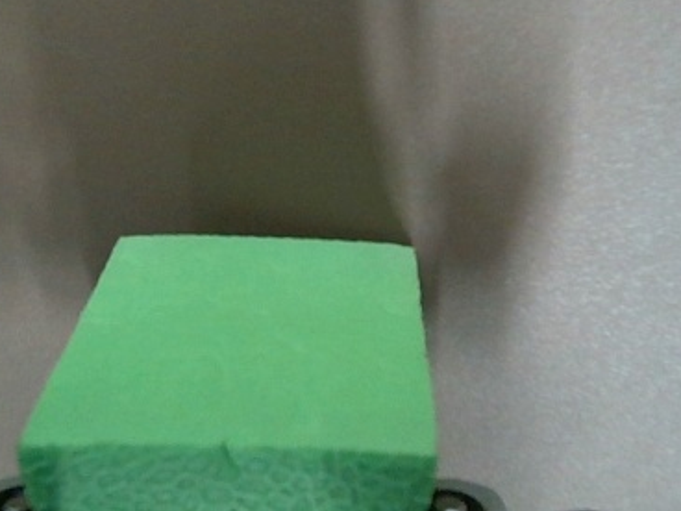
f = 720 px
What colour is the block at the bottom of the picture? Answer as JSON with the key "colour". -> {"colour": "green"}
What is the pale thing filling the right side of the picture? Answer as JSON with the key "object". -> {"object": "plain grey surface"}
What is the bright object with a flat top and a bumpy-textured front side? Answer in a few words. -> A green foam-like block
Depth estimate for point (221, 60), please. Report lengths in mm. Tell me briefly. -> Around 138 mm.
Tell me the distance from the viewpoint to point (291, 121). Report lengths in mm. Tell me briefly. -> Looks like 141 mm.
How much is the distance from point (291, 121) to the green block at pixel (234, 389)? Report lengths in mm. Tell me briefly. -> About 57 mm apart.
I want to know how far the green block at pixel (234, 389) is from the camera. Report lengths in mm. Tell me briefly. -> Close to 109 mm.
